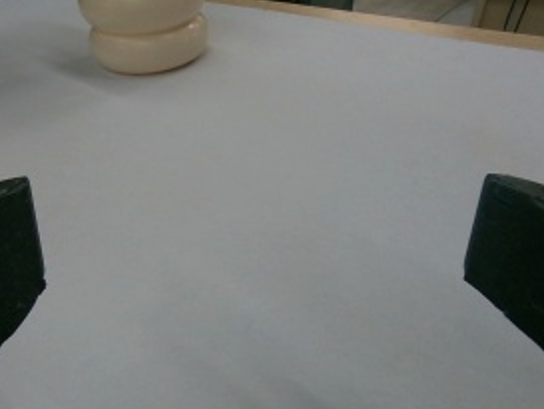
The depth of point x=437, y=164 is 240 mm.
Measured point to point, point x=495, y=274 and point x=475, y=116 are 217 mm apart.
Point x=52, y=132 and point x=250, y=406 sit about 225 mm from each other.
